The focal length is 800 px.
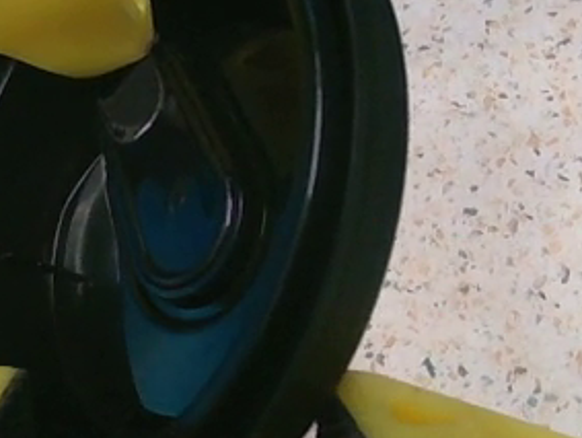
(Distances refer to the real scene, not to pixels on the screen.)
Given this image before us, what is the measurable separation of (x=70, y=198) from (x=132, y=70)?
3.5 cm

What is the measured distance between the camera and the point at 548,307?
0.802ft

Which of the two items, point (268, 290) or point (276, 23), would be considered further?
point (276, 23)

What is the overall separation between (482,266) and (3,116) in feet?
0.532

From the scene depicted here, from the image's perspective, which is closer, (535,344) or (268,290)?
(268,290)

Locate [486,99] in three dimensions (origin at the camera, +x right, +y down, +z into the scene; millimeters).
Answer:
(61, -38, 265)

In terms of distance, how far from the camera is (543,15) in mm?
265

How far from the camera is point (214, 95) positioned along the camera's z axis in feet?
0.381

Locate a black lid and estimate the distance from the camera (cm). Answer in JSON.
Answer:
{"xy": [179, 181], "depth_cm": 11.6}

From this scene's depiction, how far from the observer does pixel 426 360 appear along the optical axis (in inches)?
9.94

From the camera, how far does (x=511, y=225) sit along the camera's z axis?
0.830 ft

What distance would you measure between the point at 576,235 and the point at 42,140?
0.166m

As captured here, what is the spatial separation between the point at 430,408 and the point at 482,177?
183 mm

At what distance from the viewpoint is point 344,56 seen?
0.278ft

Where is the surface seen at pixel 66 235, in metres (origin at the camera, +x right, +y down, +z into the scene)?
(-0.040, 0.003, 0.141)

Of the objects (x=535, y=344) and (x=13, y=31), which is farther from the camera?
(x=535, y=344)

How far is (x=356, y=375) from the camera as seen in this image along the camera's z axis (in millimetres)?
92

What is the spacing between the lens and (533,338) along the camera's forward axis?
24.4 centimetres
